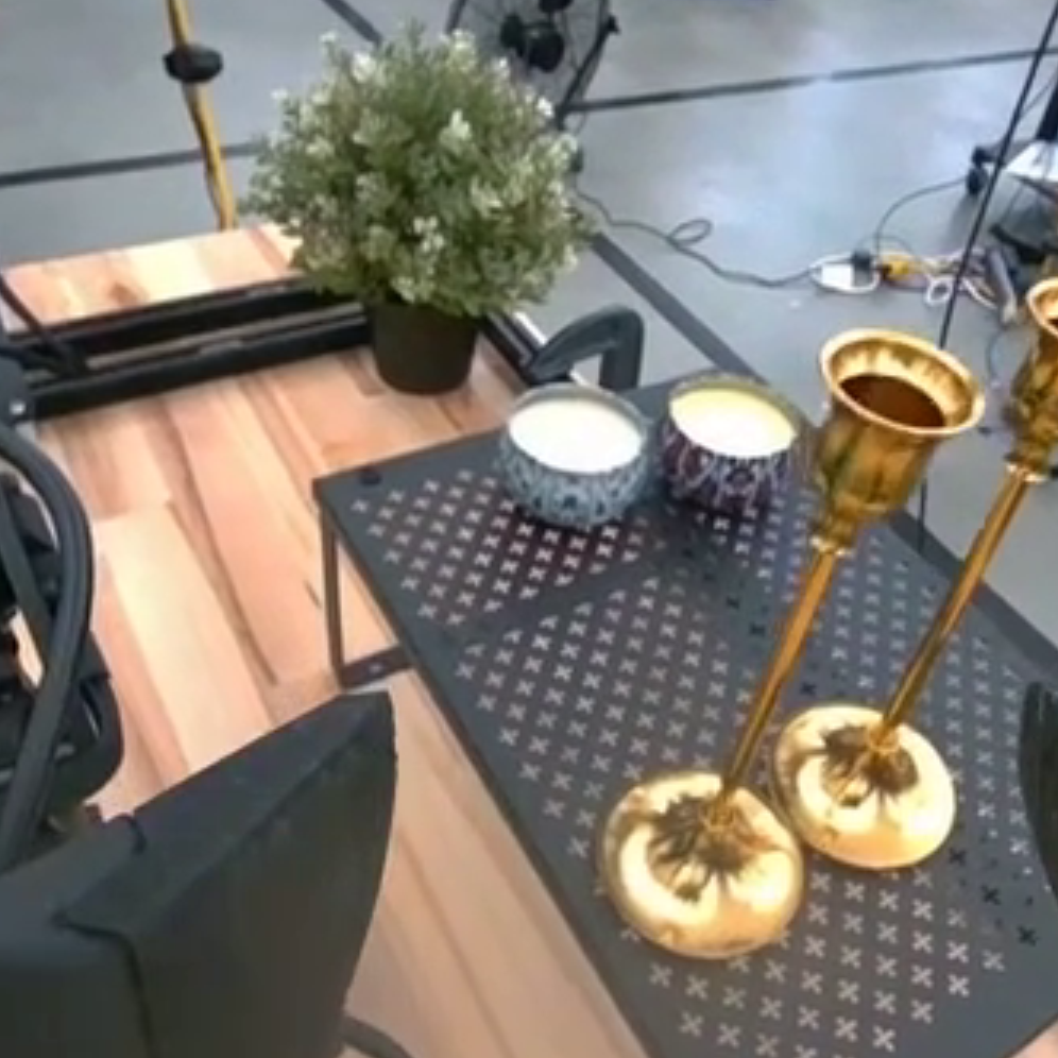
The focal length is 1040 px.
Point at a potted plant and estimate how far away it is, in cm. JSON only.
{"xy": [412, 176], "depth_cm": 56.9}
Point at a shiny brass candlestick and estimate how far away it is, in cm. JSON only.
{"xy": [702, 858], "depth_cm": 32.3}
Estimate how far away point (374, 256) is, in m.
0.573
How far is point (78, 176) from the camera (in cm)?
245.3
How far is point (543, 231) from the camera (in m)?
0.605
